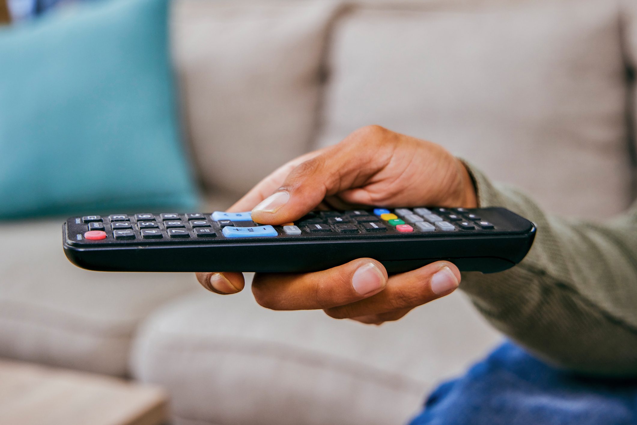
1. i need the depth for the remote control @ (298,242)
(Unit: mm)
371
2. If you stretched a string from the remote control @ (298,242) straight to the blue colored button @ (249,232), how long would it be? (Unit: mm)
22
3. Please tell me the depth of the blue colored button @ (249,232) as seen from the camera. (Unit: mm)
373
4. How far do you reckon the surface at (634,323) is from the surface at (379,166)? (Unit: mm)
169
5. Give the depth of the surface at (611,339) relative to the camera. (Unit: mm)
470
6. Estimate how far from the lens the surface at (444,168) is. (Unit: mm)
446
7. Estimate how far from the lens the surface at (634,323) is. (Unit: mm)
472
